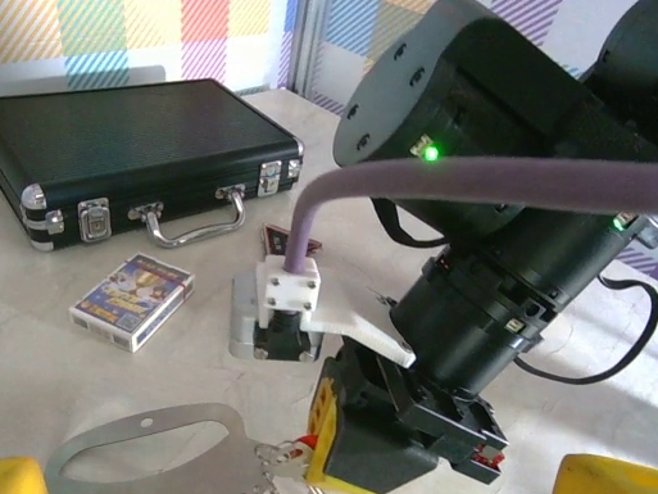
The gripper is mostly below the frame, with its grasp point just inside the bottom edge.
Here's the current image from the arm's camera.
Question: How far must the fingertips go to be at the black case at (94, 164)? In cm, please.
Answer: 43.1cm.

